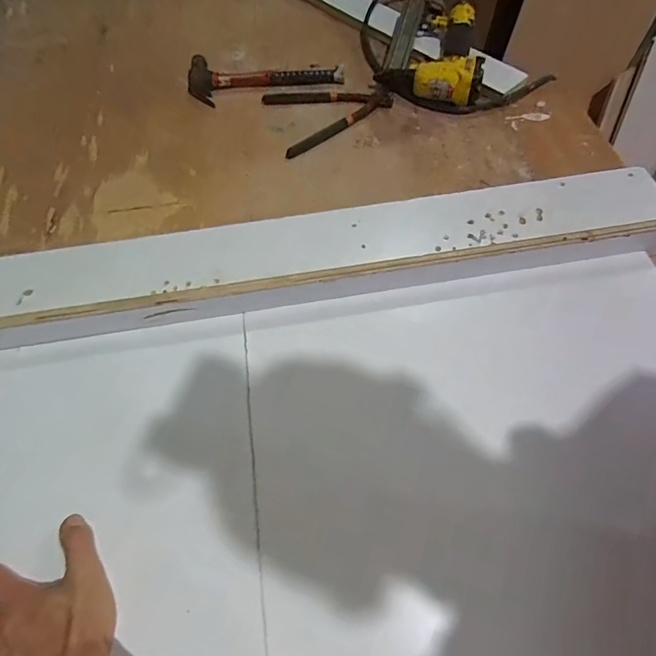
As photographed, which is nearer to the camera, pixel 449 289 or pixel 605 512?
pixel 605 512

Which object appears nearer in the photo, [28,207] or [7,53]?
[28,207]

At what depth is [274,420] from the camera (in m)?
0.415

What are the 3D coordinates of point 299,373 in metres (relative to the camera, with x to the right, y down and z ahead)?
(-0.031, 0.051, 0.437)

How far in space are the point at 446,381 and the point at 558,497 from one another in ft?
0.483

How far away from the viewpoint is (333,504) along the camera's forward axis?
1.249 feet

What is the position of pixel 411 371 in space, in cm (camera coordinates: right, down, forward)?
(9.4, 4.9, 44.3)

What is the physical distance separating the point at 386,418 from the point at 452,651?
198mm

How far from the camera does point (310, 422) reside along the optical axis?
41.8 centimetres

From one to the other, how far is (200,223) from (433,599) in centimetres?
54.4

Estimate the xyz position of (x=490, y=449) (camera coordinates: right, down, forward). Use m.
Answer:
(0.164, 0.123, 0.395)

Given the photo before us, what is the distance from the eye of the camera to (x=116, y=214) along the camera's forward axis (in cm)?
59.7

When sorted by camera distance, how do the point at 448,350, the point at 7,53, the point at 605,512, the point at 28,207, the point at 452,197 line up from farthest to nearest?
the point at 7,53 > the point at 28,207 > the point at 452,197 > the point at 448,350 > the point at 605,512

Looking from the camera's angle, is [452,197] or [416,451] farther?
[452,197]

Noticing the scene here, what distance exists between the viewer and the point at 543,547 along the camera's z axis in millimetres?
344

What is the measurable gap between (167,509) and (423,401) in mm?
277

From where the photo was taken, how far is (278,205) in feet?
1.990

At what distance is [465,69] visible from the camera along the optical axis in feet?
2.075

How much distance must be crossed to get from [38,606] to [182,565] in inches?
4.43

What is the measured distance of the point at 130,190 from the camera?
0.605 m

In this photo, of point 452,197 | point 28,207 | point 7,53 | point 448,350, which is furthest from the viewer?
point 7,53

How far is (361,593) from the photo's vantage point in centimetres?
33.6

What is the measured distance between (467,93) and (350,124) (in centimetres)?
19.4
